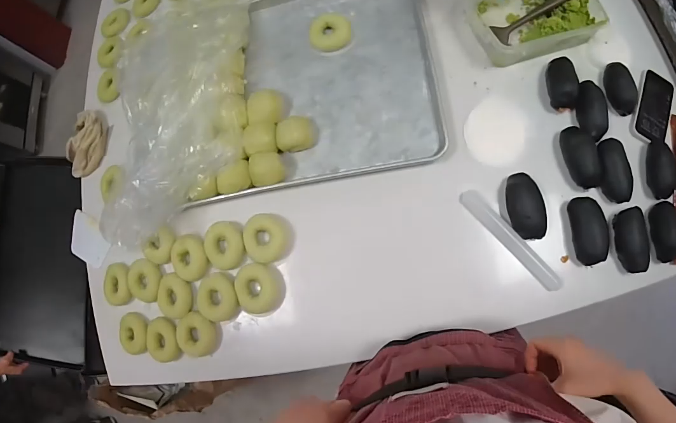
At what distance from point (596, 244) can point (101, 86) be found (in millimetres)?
1052

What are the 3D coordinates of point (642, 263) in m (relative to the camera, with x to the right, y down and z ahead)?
(0.506, 0.084, 0.507)

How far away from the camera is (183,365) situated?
2.160 ft

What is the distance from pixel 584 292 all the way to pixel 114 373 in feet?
3.08

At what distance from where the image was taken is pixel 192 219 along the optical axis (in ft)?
2.24

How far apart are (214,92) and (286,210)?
0.818 feet

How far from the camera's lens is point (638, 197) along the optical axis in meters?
0.55

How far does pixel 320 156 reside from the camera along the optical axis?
0.67 metres

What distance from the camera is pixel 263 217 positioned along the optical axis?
0.66 meters

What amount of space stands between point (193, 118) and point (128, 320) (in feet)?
1.33

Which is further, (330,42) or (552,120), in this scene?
(330,42)

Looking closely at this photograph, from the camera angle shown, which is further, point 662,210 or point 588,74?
point 588,74

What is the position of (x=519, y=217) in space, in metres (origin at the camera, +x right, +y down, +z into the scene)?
(0.276, 0.008, 0.554)

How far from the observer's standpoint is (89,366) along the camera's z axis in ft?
2.67

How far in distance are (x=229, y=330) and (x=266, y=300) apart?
101 mm

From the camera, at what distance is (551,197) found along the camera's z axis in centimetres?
58.4

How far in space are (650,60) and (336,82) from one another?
0.64m

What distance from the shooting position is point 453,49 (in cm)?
64.8

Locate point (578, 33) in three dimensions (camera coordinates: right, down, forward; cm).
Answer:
(40.8, -32.5, 54.2)

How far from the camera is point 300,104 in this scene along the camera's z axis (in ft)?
2.28
